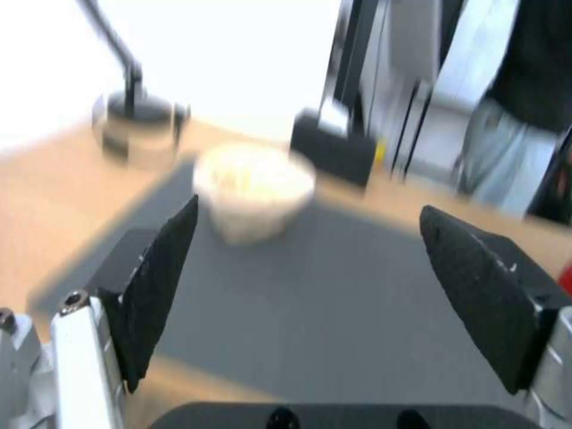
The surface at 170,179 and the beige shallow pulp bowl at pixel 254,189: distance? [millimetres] 157 millimeters
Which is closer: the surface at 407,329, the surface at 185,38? the surface at 407,329
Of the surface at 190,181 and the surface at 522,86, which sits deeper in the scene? the surface at 522,86
